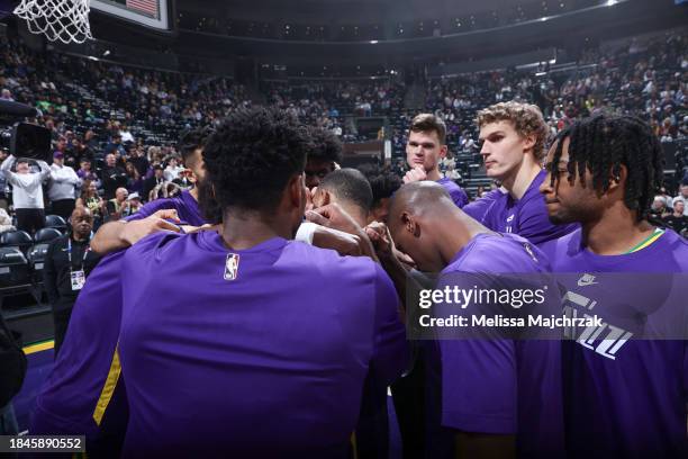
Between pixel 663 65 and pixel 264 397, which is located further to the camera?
pixel 663 65

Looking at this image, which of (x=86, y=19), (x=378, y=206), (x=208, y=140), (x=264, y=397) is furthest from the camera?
(x=86, y=19)

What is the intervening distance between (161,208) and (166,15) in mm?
5362

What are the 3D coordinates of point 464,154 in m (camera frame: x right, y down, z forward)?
(5.20, -3.22, 20.17)

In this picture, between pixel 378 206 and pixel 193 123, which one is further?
pixel 193 123

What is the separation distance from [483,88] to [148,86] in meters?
16.6

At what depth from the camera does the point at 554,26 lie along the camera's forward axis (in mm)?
23203

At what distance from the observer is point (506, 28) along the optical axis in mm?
24344

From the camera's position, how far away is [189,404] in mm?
1134

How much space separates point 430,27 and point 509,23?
433 centimetres

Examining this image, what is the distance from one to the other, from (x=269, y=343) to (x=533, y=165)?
2.28m

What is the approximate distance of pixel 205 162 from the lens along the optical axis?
1.38 meters

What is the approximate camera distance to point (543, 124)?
289cm

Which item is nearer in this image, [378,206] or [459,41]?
[378,206]

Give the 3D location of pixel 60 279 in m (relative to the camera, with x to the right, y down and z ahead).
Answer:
(-2.63, 0.46, 4.34)

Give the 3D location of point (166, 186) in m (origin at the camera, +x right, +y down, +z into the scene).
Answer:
(-3.17, -0.77, 8.39)

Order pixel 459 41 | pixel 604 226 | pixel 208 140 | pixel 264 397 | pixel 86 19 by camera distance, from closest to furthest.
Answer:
pixel 264 397 → pixel 208 140 → pixel 604 226 → pixel 86 19 → pixel 459 41

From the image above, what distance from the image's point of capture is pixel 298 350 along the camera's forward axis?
1124mm

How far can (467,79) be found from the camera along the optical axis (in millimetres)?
26203

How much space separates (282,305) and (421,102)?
88.3 feet

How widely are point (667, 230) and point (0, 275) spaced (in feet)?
22.7

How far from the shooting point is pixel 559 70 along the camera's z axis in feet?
76.4

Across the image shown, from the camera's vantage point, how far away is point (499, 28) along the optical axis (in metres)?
24.5
